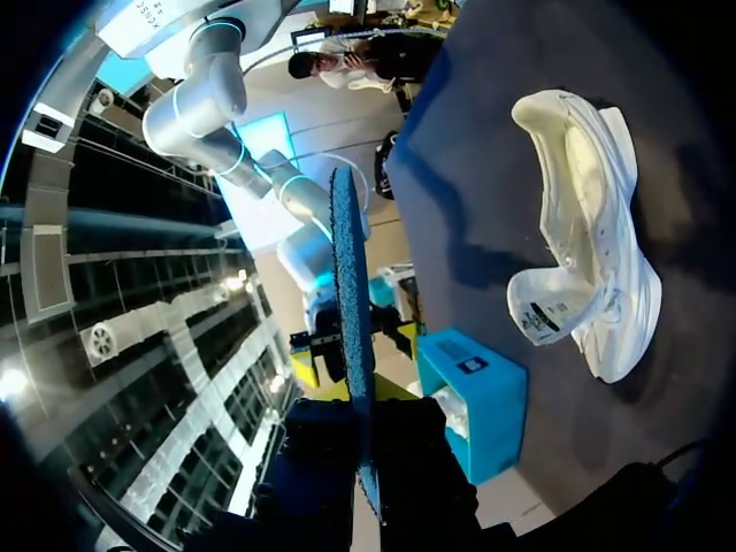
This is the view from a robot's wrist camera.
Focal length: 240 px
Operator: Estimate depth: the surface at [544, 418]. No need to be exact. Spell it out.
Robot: three hundred seven millimetres
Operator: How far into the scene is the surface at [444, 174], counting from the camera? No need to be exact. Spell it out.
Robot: five hundred seven millimetres
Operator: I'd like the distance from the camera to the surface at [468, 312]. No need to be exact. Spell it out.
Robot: five hundred eighty-eight millimetres
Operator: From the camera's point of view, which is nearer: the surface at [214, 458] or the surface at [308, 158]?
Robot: the surface at [308, 158]
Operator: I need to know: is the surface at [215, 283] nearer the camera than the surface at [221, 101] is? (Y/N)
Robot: N
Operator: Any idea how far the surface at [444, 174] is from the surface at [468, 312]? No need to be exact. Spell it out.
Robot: three hundred forty-nine millimetres
